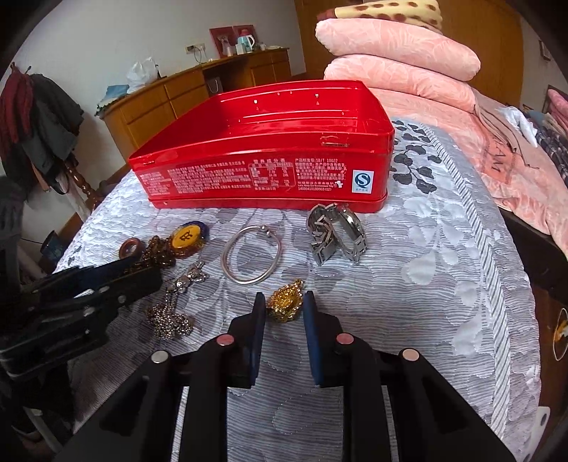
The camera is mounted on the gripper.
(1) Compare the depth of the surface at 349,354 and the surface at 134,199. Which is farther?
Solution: The surface at 134,199
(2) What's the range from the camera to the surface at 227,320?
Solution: Approx. 0.128 metres
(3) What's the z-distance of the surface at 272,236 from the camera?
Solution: Approx. 0.166 metres
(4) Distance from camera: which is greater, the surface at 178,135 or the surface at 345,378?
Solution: The surface at 178,135
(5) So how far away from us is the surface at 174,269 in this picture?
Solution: Approx. 0.161 metres
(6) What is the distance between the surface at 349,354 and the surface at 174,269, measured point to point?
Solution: Approx. 0.147 metres
